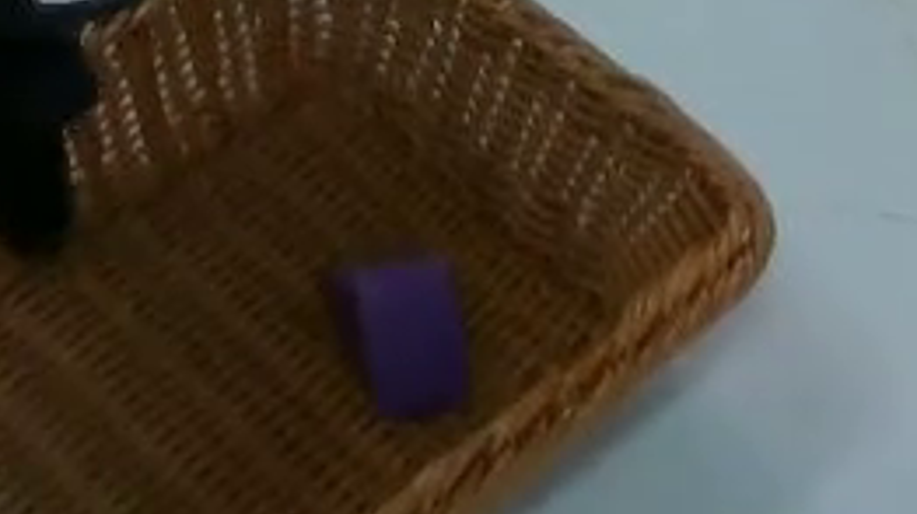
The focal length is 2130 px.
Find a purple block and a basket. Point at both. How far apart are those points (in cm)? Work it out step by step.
Purple block: at (400, 319), depth: about 61.9 cm
Basket: at (75, 501), depth: about 60.2 cm
Offset in the image plane: about 10.6 cm
Depth offset = 61.9 - 60.2 = 1.7 cm
Distance = sqrt(offset in the image plane^2 + depth offset^2) = sqrt(10.6^2 + 1.7^2) = 10.7 cm
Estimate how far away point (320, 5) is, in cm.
69.8
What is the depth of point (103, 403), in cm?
62.4
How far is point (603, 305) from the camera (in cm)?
66.0
